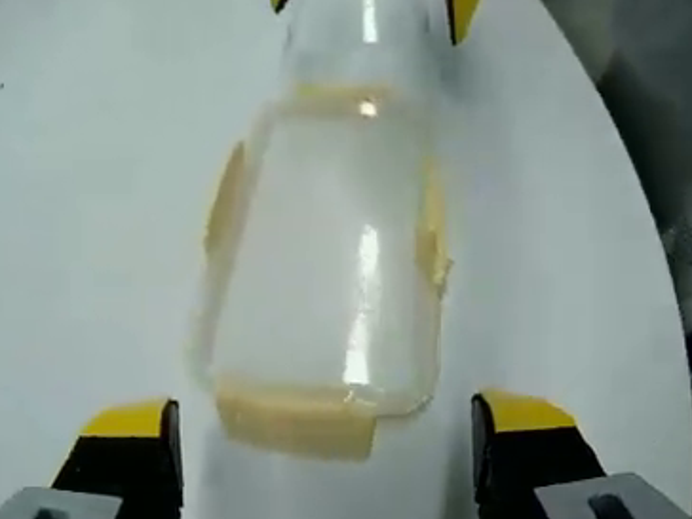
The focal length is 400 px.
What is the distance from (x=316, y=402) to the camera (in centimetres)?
16.3

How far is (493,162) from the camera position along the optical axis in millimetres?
217

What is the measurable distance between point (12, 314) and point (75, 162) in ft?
0.389

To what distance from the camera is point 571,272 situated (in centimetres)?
18.5

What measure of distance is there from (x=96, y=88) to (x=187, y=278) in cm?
22.0

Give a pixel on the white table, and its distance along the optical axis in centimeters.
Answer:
(12, 251), 20.5 centimeters

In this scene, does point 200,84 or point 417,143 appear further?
point 200,84

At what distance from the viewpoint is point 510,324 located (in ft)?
0.578

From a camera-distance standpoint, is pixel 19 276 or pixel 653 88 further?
pixel 653 88

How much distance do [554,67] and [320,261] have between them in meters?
0.235

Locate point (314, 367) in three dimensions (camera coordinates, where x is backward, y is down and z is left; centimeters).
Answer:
(-17.2, 4.8, 1.3)

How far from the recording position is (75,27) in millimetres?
344

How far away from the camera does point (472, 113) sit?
0.235 meters

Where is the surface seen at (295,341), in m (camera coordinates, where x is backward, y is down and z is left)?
(-0.178, 0.037, 0.022)

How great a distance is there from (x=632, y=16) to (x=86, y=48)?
0.526 m

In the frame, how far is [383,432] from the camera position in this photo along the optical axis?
159 mm

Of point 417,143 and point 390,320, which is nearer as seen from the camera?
point 390,320

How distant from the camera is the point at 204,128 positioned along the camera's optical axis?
0.788ft

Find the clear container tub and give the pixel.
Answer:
(364, 23)
